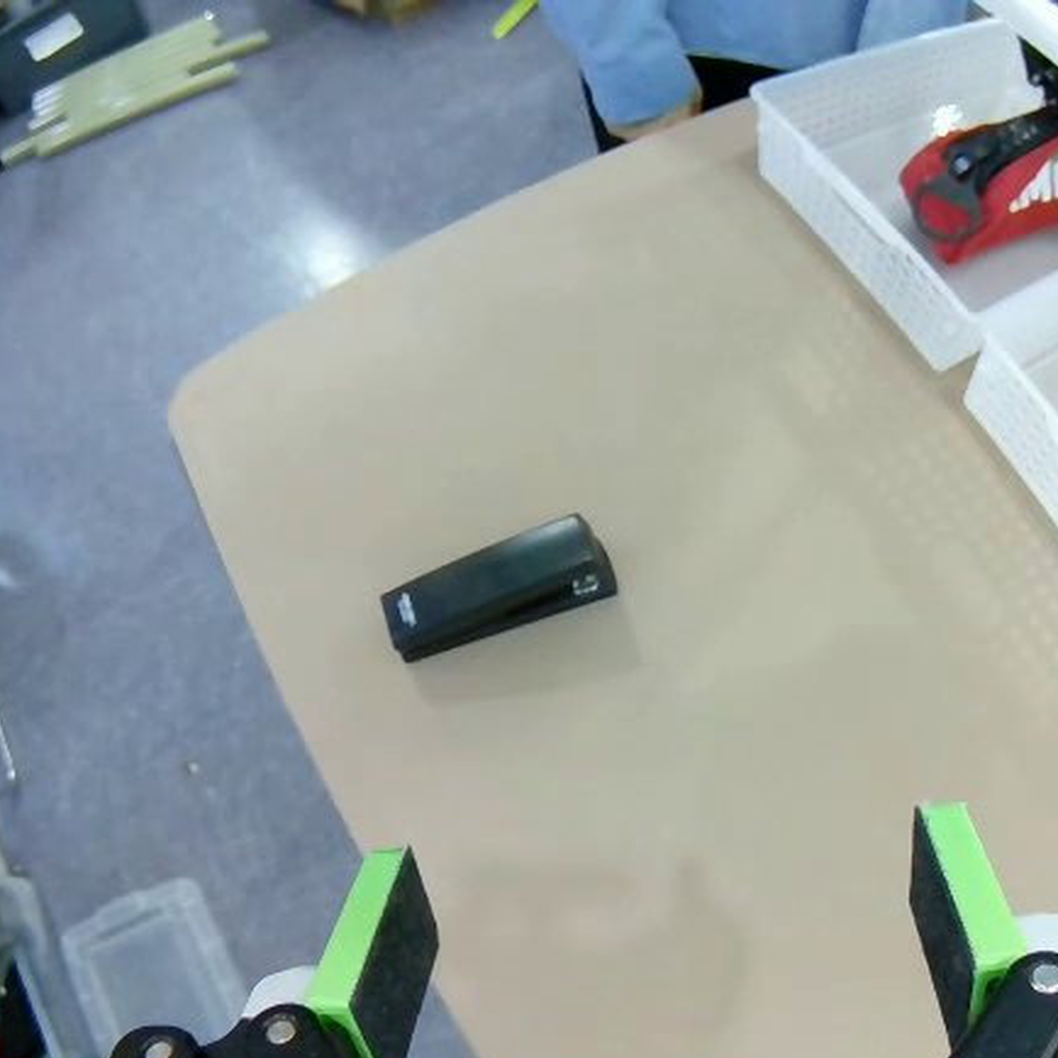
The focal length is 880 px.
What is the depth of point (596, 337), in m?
0.521
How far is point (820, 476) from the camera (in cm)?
48.8
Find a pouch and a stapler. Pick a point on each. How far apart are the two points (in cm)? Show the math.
Pouch: at (1037, 184), depth ≈ 47.2 cm
Stapler: at (503, 588), depth ≈ 43.0 cm
Difference across the image ≈ 41.5 cm
Depth difference = 47.2 − 43.0 = 4.2 cm
Total distance = √(difference across the image² + depth difference²) = √(41.5² + 4.2²) = 41.7 cm
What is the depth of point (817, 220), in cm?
52.3
